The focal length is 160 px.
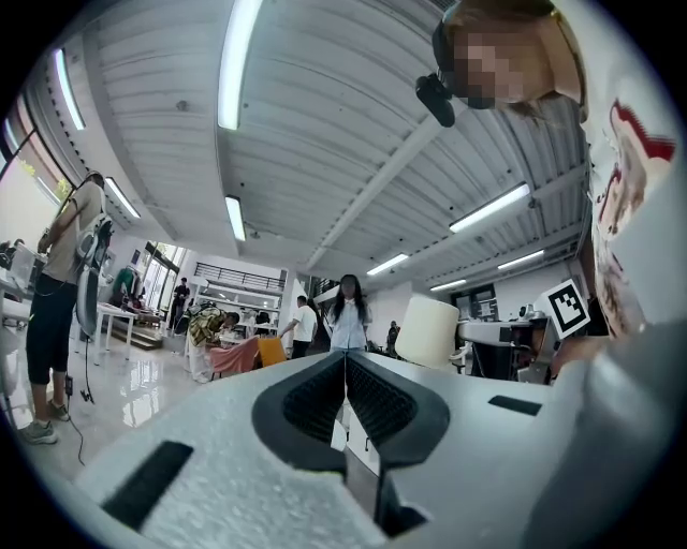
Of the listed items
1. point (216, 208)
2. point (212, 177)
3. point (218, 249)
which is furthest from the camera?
point (218, 249)

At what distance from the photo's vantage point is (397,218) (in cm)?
264.9

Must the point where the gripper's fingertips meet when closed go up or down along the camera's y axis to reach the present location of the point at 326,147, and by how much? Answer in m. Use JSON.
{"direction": "up", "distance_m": 1.500}

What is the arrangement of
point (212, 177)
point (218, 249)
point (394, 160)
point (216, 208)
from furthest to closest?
point (218, 249)
point (216, 208)
point (212, 177)
point (394, 160)

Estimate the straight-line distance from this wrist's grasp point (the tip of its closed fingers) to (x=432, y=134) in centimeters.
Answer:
194.8

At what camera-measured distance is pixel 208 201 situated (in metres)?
2.260

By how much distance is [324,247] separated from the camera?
3.349 metres

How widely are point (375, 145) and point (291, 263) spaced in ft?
12.494

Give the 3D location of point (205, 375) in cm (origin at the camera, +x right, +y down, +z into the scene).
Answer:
(-224.7, 167.6, 189.9)

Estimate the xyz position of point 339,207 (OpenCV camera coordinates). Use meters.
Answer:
(-0.060, -1.079, 2.532)

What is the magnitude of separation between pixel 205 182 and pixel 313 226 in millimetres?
2047

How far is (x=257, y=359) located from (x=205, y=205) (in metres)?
2.840

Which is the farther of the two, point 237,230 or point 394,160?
point 237,230

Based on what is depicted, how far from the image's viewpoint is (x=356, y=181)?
2.039 metres

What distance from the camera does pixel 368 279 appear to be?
5.599 metres

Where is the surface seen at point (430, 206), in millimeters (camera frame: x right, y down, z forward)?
(1401, -1076, 2305)

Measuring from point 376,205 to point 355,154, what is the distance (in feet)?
2.973

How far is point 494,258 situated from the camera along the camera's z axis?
350.9 centimetres

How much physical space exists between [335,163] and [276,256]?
332.7cm

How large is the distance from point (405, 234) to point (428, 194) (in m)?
1.061

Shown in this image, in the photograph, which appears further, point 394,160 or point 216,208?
point 216,208

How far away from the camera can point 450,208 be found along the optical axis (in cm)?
227.3

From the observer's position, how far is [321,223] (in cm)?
296.4

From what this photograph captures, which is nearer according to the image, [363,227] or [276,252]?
[363,227]

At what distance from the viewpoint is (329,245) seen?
328.1cm

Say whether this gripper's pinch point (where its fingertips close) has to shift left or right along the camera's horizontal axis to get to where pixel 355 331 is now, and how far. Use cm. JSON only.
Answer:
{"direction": "right", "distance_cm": 11.5}

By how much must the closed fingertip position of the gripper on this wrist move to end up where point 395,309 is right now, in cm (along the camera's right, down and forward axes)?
(181.2, 120.6, 533.0)
